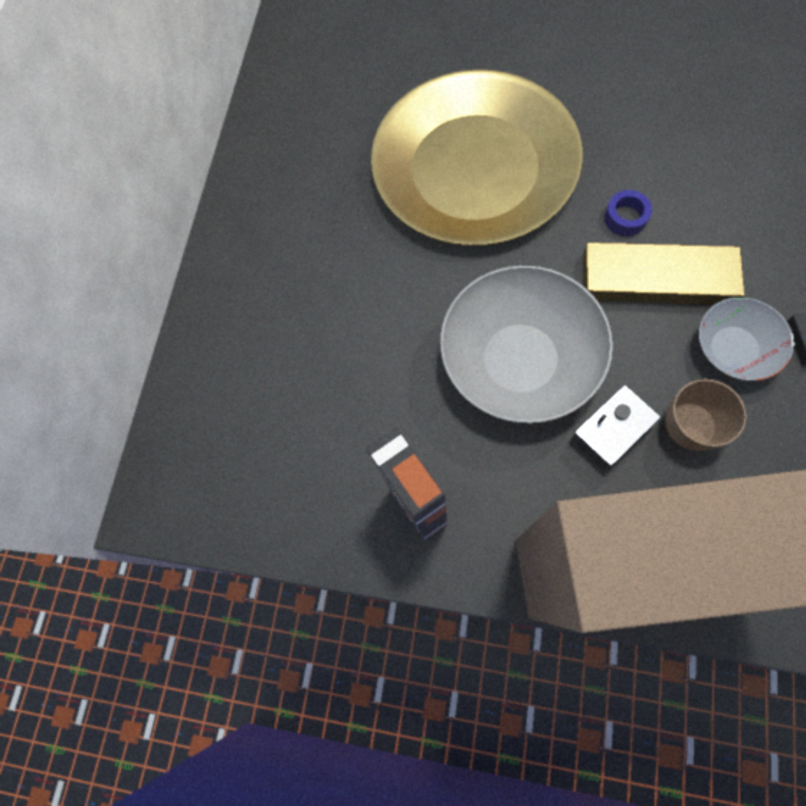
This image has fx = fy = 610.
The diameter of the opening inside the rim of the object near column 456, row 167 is 0.239 m.
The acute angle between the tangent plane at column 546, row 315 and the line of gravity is 57°.
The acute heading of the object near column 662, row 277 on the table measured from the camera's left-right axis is 5°.
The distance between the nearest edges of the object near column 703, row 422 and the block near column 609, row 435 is 0.006 m.
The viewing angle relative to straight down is 18°.
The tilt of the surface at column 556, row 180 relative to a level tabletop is 27°.
